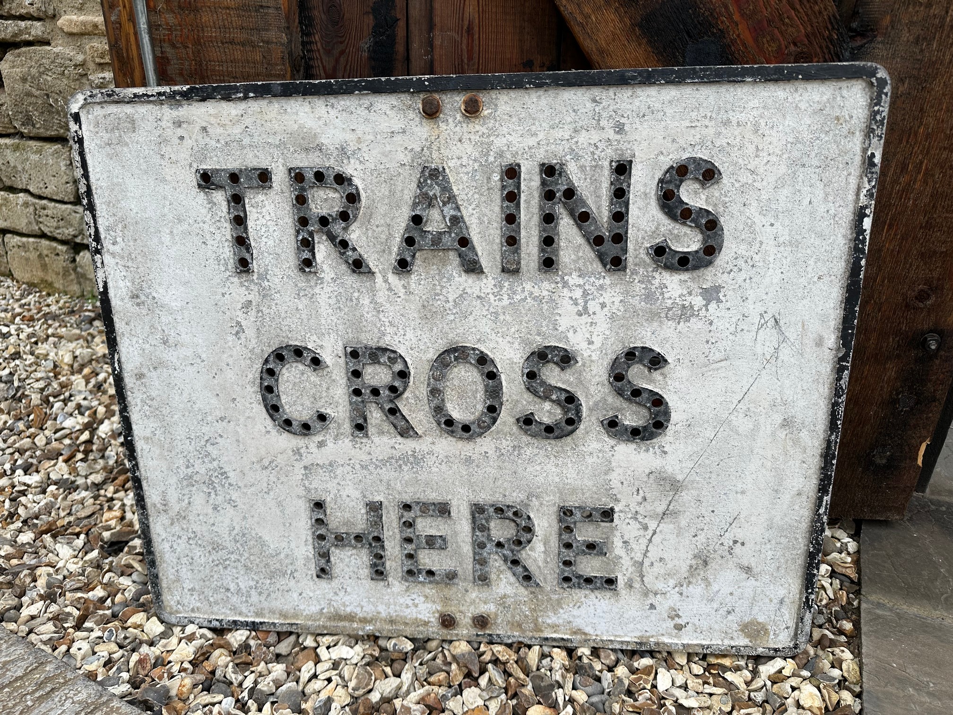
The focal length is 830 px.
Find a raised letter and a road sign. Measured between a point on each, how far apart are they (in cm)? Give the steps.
Raised letter: at (688, 216), depth ≈ 72.2 cm
Road sign: at (488, 344), depth ≈ 75.4 cm
Gap in the image plane ≈ 20.7 cm
Depth gap = 75.4 − 72.2 = 3.2 cm
Straight-line distance = √(gap in the image plane² + depth gap²) = √(20.7² + 3.2²) = 20.9 cm
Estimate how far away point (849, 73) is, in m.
0.662
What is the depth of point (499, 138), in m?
0.706
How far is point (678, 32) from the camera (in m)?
0.786
